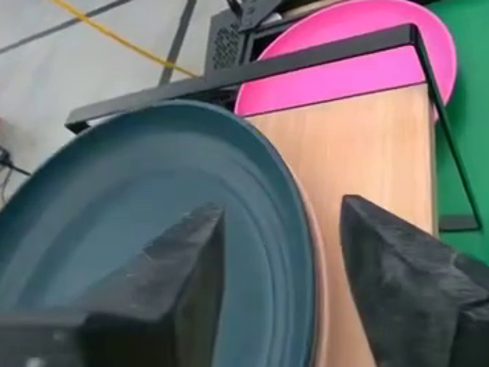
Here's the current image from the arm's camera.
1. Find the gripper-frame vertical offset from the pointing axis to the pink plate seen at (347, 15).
up 2.7 centimetres
